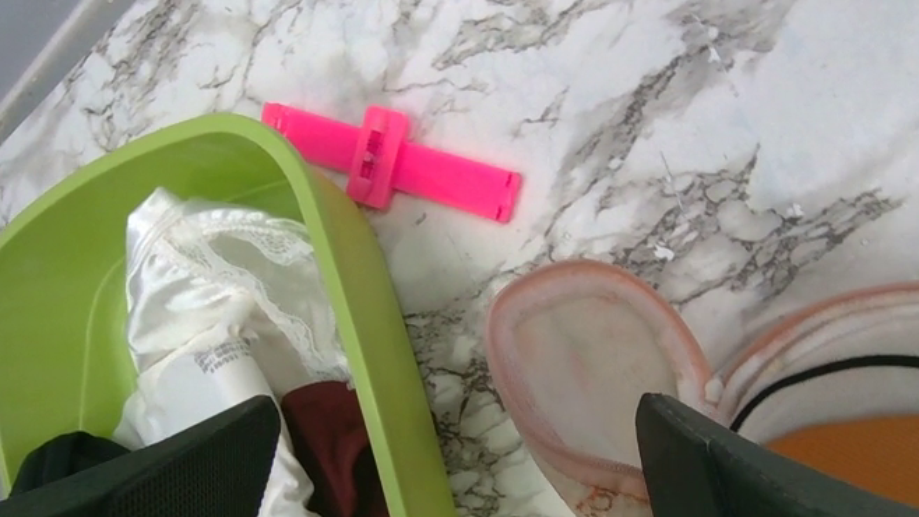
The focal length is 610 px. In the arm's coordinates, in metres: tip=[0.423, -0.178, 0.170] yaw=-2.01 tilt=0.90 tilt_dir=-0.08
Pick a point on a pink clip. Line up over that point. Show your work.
Pink clip: pixel (387, 164)
Spot straight below the gripper: (599, 354)
Error right in the picture ≈ -0.108 m
Error up in the picture ≈ 0.096 m
Picture right, in the arm's axes = (cos(yaw), sin(yaw)) = (cos(-2.01), sin(-2.01)) = (-0.425, -0.905)
Picture up, in the arm's axes = (-sin(yaw), cos(yaw)) = (0.905, -0.425)
Move = error right · picture right + error up · picture up = -0.108 · (-0.425, -0.905) + 0.096 · (0.905, -0.425) = (0.133, 0.057) m
New position = tip + move = (0.423, -0.178) + (0.133, 0.057) = (0.556, -0.121) m
Distance to move = √(0.133² + 0.057²) = 0.145 m
Lined up before the move (within 0.02 m)? 0.145 ≥ 0.02, so no
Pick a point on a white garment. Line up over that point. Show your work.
White garment: pixel (231, 327)
Spot straight below the gripper: (599, 354)
Error right in the picture ≈ -0.164 m
Error up in the picture ≈ 0.013 m
Picture right, in the arm's axes = (cos(yaw), sin(yaw)) = (cos(-2.01), sin(-2.01)) = (-0.425, -0.905)
Picture up, in the arm's axes = (-sin(yaw), cos(yaw)) = (0.905, -0.425)
Move = error right · picture right + error up · picture up = -0.164 · (-0.425, -0.905) + 0.013 · (0.905, -0.425) = (0.081, 0.143) m
New position = tip + move = (0.423, -0.178) + (0.081, 0.143) = (0.504, -0.035) m
Distance to move = √(0.081² + 0.143²) = 0.164 m
Lined up before the move (within 0.02 m)? 0.164 ≥ 0.02, so no
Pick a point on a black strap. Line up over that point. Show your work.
Black strap: pixel (877, 359)
Spot straight below the gripper: (599, 354)
Error right in the picture ≈ 0.110 m
Error up in the picture ≈ 0.003 m
Picture right, in the arm's axes = (cos(yaw), sin(yaw)) = (cos(-2.01), sin(-2.01)) = (-0.425, -0.905)
Picture up, in the arm's axes = (-sin(yaw), cos(yaw)) = (0.905, -0.425)
Move = error right · picture right + error up · picture up = 0.110 · (-0.425, -0.905) + 0.003 · (0.905, -0.425) = (-0.044, -0.101) m
New position = tip + move = (0.423, -0.178) + (-0.044, -0.101) = (0.379, -0.279) m
Distance to move = √((-0.044)² + (-0.101)²) = 0.110 m
Lined up before the move (within 0.02 m)? 0.110 ≥ 0.02, so no
